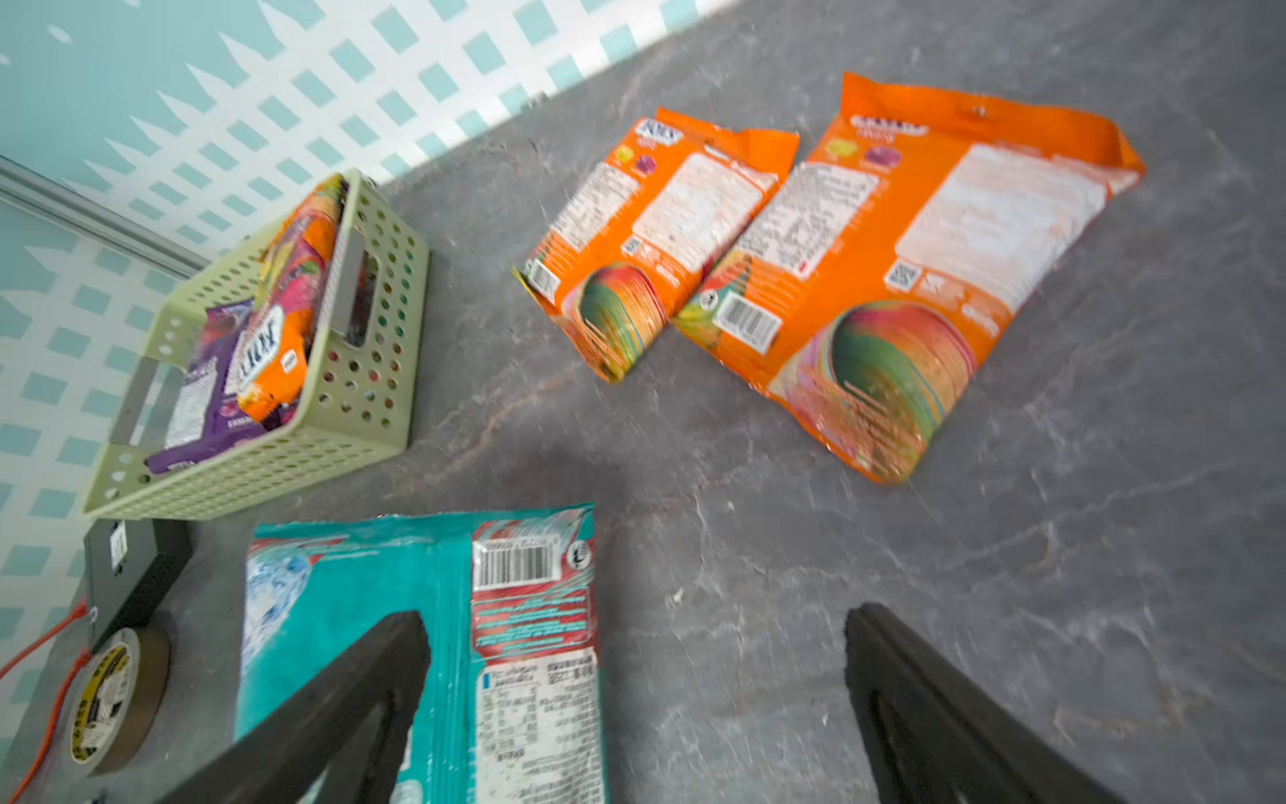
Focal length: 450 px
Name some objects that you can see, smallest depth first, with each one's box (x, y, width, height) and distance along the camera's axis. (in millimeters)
1. teal snack bag: [235, 505, 373, 299]; 166 mm
2. orange candy bag: [674, 74, 471, 408]; 211 mm
3. orange candy bag: [515, 109, 283, 274]; 289 mm
4. green plastic basket: [83, 171, 347, 349]; 306 mm
5. orange candy bag: [232, 174, 116, 249]; 321 mm
6. brown tape roll: [70, 628, 99, 147]; 372 mm
7. purple candy bag: [145, 299, 125, 175]; 386 mm
8. black box: [84, 520, 108, 131]; 421 mm

